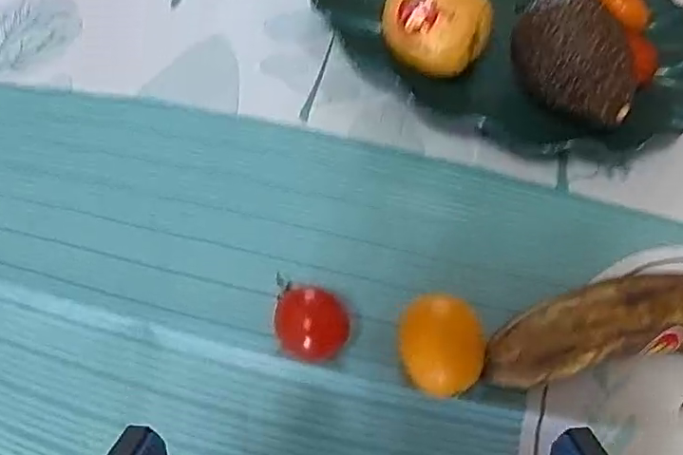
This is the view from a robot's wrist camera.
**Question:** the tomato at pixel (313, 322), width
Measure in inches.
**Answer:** 1.1 inches wide.

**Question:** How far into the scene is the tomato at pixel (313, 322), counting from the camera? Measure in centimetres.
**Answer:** The depth is 20.5 centimetres.

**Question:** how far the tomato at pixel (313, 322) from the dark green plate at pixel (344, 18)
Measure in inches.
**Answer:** That's roughly 6.5 inches.

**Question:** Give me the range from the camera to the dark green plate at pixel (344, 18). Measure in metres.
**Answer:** It's roughly 0.276 metres from the lens.

